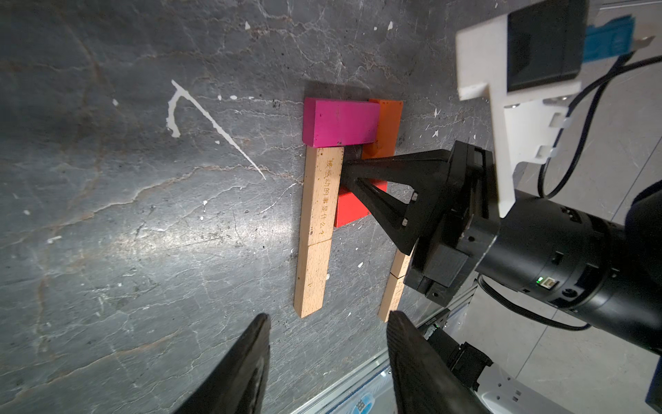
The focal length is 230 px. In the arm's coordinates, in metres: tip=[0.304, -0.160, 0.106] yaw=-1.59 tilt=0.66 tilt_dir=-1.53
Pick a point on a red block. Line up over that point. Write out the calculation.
Red block: pixel (352, 211)
Where the gripper would land: (248, 228)
Error right in the image ≈ 0.086 m
Error up in the image ≈ -0.008 m, ignoring height (the point only appears above the landing spot because of the viewpoint)
Image right, in the arm's axes = (cos(yaw), sin(yaw)) = (cos(-1.59), sin(-1.59)) = (-0.019, -1.000)
Image up, in the arm's axes = (-sin(yaw), cos(yaw)) = (1.000, -0.019)
Move = error right · image right + error up · image up = 0.086 · (-0.019, -1.000) + (-0.008) · (1.000, -0.019) = (-0.010, -0.086) m
Target = tip + move = (0.304, -0.160) + (-0.010, -0.086) = (0.294, -0.246) m
Length of the move = √((-0.010)² + (-0.086)²) = 0.087 m
Lined up before moving (within 0.02 m)? 0.087 ≥ 0.02, so no
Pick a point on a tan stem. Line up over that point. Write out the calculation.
Tan stem: pixel (318, 218)
Where the gripper would land: (248, 228)
Error right in the image ≈ 0.050 m
Error up in the image ≈ -0.003 m
Image right, in the arm's axes = (cos(yaw), sin(yaw)) = (cos(-1.59), sin(-1.59)) = (-0.019, -1.000)
Image up, in the arm's axes = (-sin(yaw), cos(yaw)) = (1.000, -0.019)
Move = error right · image right + error up · image up = 0.050 · (-0.019, -1.000) + (-0.003) · (1.000, -0.019) = (-0.004, -0.050) m
Target = tip + move = (0.304, -0.160) + (-0.004, -0.050) = (0.300, -0.210) m
Length of the move = √((-0.004)² + (-0.050)²) = 0.050 m
Lined up before moving (within 0.02 m)? 0.050 ≥ 0.02, so no
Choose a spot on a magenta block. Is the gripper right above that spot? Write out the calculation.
Magenta block: pixel (340, 123)
Where the gripper would land: (248, 228)
Error right in the image ≈ 0.068 m
Error up in the image ≈ 0.063 m
Image right, in the arm's axes = (cos(yaw), sin(yaw)) = (cos(-1.59), sin(-1.59)) = (-0.019, -1.000)
Image up, in the arm's axes = (-sin(yaw), cos(yaw)) = (1.000, -0.019)
Move = error right · image right + error up · image up = 0.068 · (-0.019, -1.000) + 0.063 · (1.000, -0.019) = (0.062, -0.069) m
Target = tip + move = (0.304, -0.160) + (0.062, -0.069) = (0.366, -0.229) m
Length of the move = √(0.062² + (-0.069)²) = 0.093 m
Lined up (within 0.02 m)? 0.093 ≥ 0.02, so no
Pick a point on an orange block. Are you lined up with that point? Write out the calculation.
Orange block: pixel (385, 128)
Where the gripper would land: (248, 228)
Error right in the image ≈ 0.116 m
Error up in the image ≈ 0.055 m
Image right, in the arm's axes = (cos(yaw), sin(yaw)) = (cos(-1.59), sin(-1.59)) = (-0.019, -1.000)
Image up, in the arm's axes = (-sin(yaw), cos(yaw)) = (1.000, -0.019)
Move = error right · image right + error up · image up = 0.116 · (-0.019, -1.000) + 0.055 · (1.000, -0.019) = (0.053, -0.117) m
Target = tip + move = (0.304, -0.160) + (0.053, -0.117) = (0.357, -0.277) m
Length of the move = √(0.053² + (-0.117)²) = 0.128 m
Lined up (within 0.02 m)? 0.128 ≥ 0.02, so no
